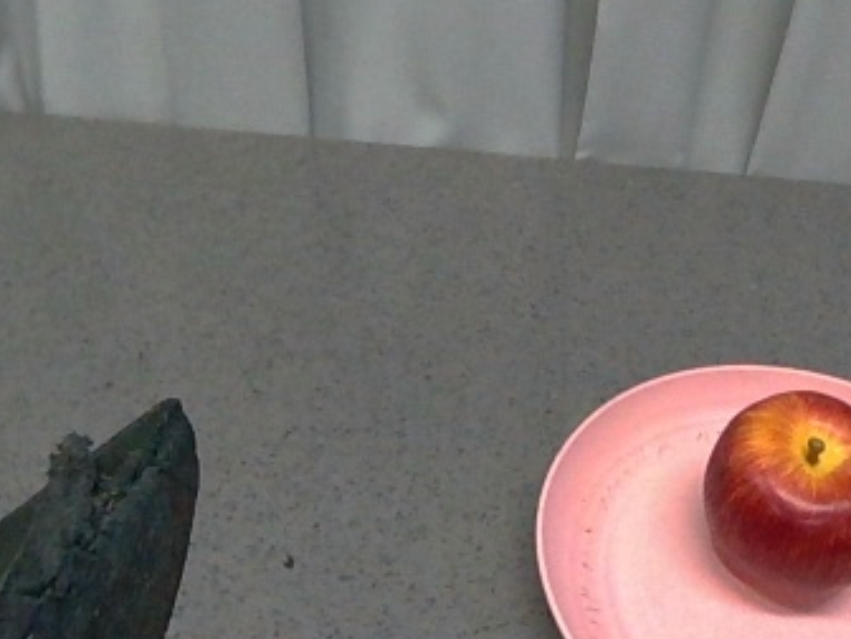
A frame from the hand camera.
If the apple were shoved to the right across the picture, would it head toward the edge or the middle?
The edge.
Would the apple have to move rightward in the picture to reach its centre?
No.
